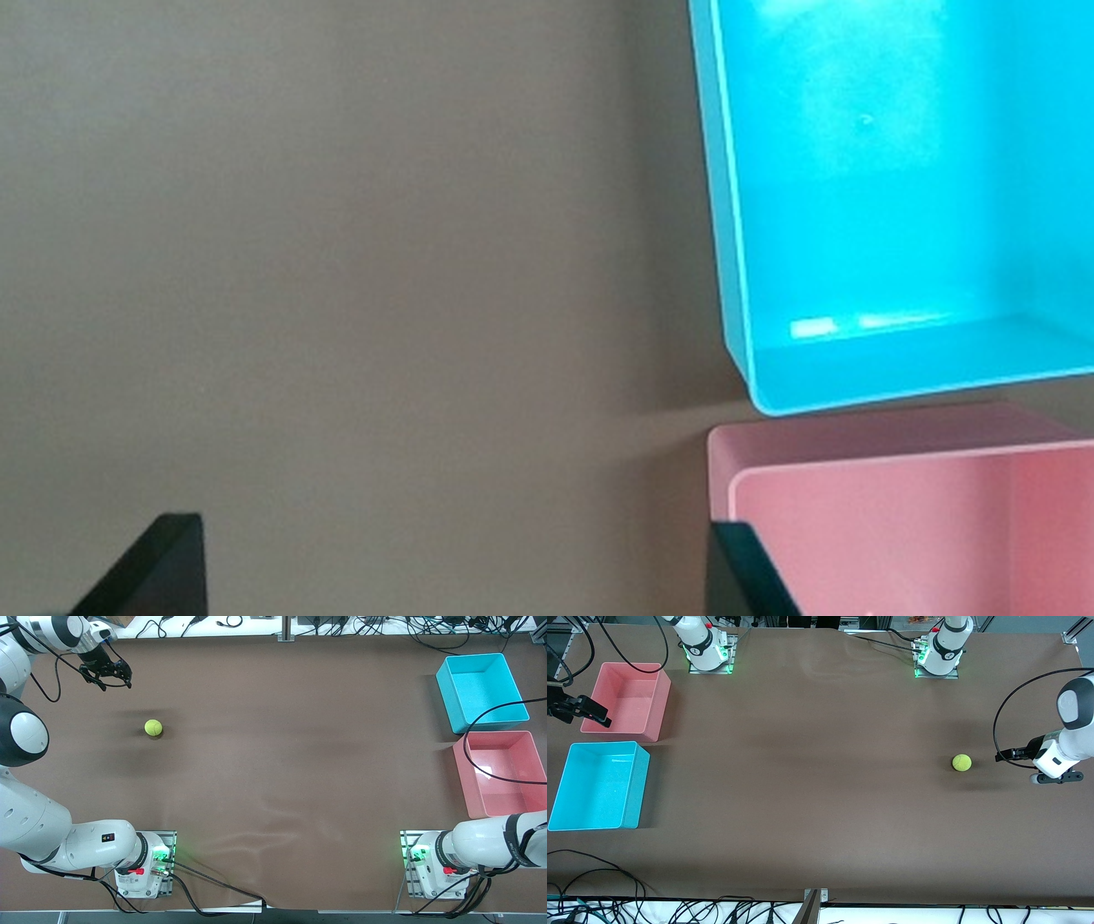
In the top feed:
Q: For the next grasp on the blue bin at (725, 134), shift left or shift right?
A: right
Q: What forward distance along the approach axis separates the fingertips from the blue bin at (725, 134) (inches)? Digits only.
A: 13.9
